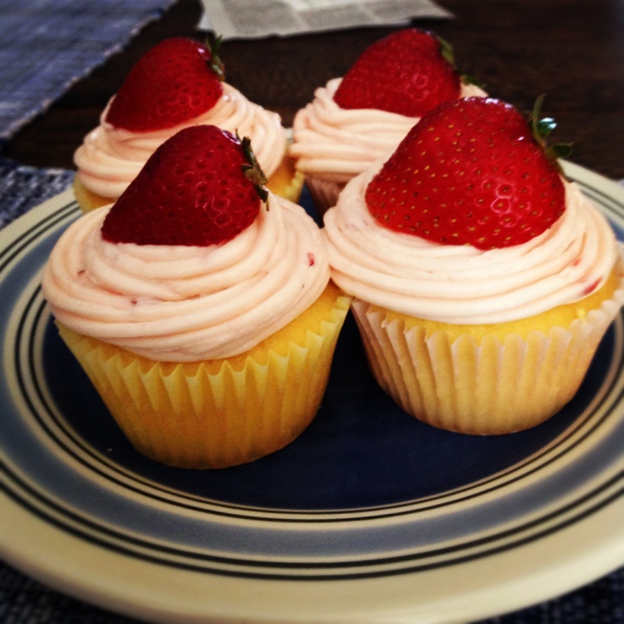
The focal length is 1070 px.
Give me the depth of the yellow cupcake liner at (216, 393). Roughly is fine. -> approx. 26 cm
How wide is the cupcake at (200, 306), so I know how far to open the claw? Roughly is fine. -> approx. 7 cm
Could you tell me the width of the red strawberry at (469, 179)? Roughly is fine. -> approx. 5 cm
I'd like the real length of the frosting swirl at (467, 266), please. Roughly is fine. -> approx. 7 cm
Looking at this photo, what's the depth of the strawberry stem at (544, 132)? Roughly is fine. -> approx. 26 cm
